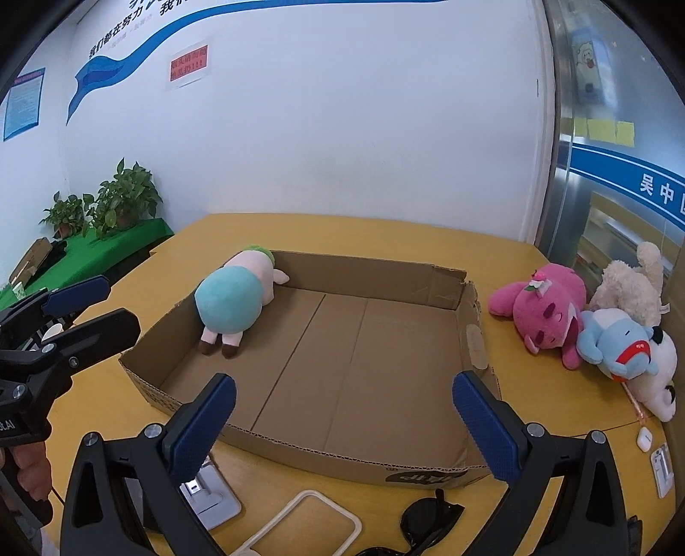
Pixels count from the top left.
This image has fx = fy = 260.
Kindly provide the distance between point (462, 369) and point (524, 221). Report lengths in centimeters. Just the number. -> 76.1
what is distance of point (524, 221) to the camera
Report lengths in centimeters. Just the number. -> 77.4
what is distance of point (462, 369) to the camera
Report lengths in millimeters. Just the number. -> 343
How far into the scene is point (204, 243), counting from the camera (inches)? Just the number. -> 29.1
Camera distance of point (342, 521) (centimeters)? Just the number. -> 18.7
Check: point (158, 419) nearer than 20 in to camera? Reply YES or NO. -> YES
